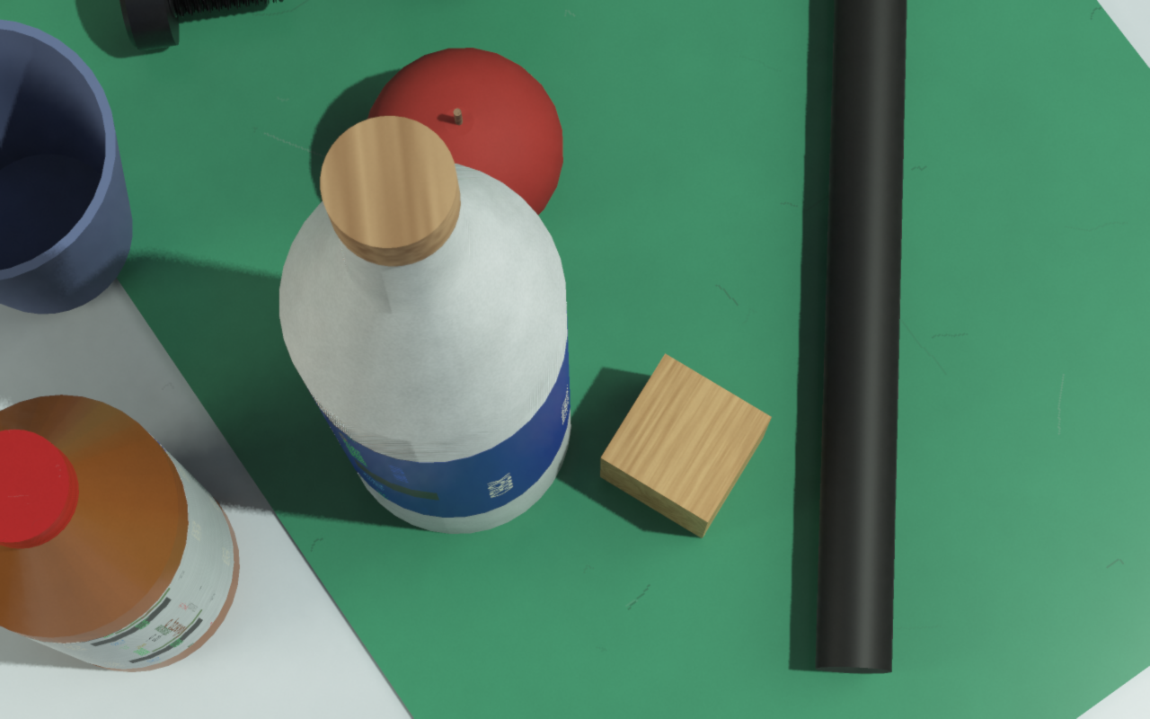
What's the actual width across the block at (683, 446)?
1) 8 cm
2) 4 cm
2

Judging from the image, how far is the bottle at (430, 329) from the block at (683, 446)?
1) 14 cm
2) 20 cm
3) 9 cm
2

